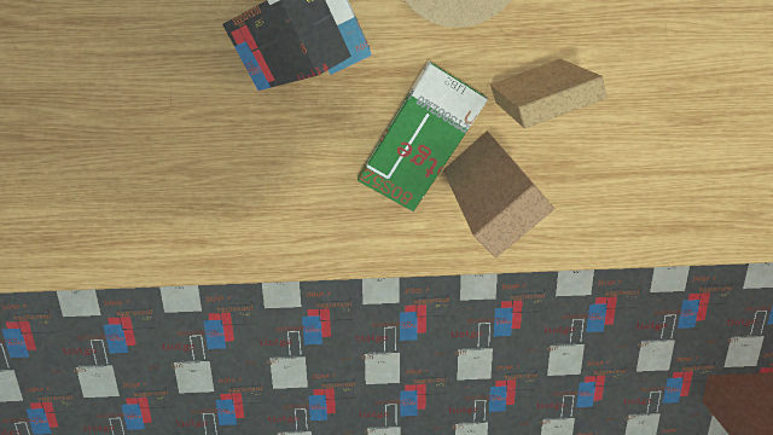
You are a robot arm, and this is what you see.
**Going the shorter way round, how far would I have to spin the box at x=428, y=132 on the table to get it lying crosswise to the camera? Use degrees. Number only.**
59

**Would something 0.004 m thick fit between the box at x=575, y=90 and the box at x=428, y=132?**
Yep.

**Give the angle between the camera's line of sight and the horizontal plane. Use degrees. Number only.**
67

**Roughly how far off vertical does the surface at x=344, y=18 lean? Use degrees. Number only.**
89

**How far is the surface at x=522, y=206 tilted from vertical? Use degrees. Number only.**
89

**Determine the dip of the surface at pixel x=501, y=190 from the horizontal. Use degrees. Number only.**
90

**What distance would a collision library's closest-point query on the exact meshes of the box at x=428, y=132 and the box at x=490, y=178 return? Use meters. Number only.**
0.005

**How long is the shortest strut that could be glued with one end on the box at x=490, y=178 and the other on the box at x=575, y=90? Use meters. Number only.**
0.022

